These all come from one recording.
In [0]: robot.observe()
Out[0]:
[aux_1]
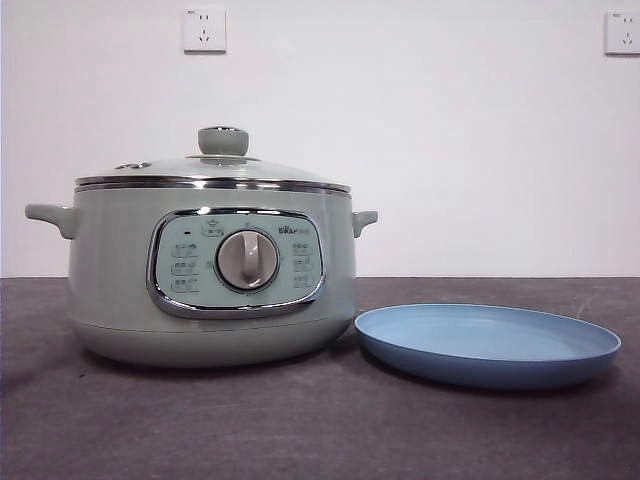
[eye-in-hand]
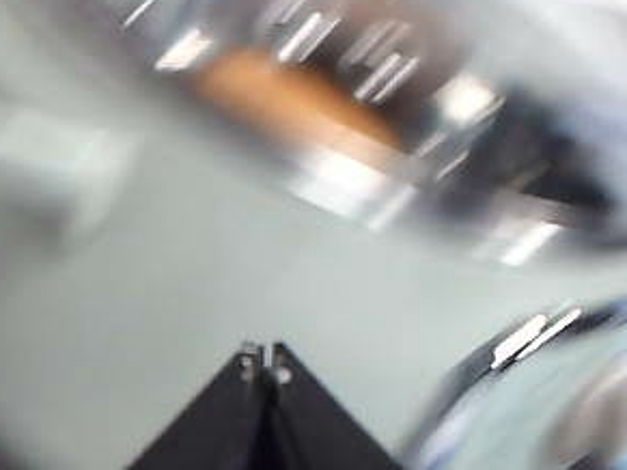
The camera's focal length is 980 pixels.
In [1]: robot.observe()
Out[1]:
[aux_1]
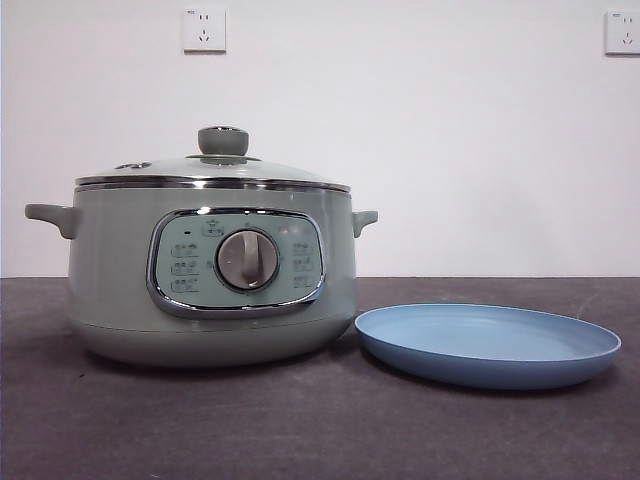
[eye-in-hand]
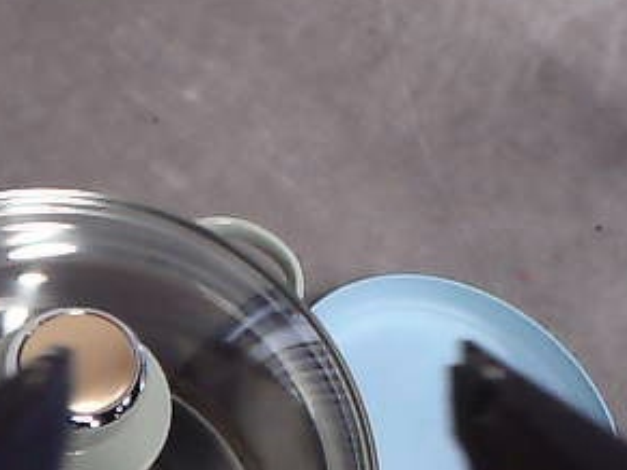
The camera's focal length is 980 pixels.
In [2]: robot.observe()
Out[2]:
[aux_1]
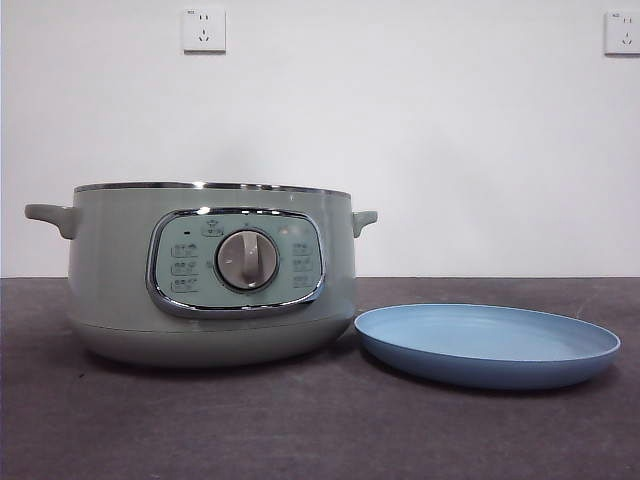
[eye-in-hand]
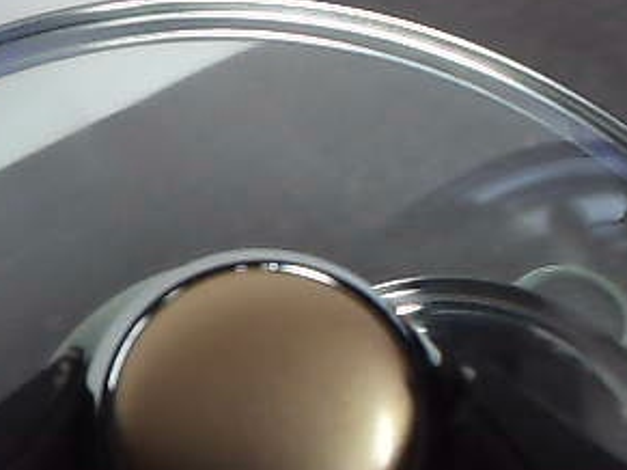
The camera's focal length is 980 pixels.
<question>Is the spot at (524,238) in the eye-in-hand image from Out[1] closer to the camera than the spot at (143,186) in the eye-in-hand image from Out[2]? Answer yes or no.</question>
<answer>Yes</answer>
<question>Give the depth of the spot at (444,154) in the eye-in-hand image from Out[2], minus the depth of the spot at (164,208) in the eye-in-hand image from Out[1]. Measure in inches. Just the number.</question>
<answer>6.4</answer>
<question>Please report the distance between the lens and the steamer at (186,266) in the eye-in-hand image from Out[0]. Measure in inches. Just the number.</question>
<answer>8.9</answer>
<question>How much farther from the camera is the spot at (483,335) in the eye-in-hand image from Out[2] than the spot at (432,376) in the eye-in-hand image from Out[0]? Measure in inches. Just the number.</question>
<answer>11.5</answer>
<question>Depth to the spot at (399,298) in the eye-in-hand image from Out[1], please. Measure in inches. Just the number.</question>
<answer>24.5</answer>
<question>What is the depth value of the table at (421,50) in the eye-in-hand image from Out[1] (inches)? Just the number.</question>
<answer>32.5</answer>
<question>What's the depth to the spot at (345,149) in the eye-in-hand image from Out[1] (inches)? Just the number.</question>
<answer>28.3</answer>
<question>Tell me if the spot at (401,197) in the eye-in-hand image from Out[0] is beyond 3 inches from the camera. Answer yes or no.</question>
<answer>Yes</answer>
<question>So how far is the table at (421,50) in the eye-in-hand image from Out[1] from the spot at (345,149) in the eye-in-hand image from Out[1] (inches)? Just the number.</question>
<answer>6.1</answer>
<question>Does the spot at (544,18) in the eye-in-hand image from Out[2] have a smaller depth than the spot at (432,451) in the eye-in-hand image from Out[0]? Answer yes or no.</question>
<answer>No</answer>
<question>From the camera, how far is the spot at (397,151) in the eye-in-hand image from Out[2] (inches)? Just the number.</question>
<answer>32.0</answer>
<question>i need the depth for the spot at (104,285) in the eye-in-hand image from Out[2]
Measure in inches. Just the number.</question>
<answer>30.0</answer>
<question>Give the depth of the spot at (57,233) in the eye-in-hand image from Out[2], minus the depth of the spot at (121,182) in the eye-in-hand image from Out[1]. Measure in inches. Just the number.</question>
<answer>6.4</answer>
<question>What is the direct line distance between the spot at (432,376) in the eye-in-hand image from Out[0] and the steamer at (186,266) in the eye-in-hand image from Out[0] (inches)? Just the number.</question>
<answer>2.5</answer>
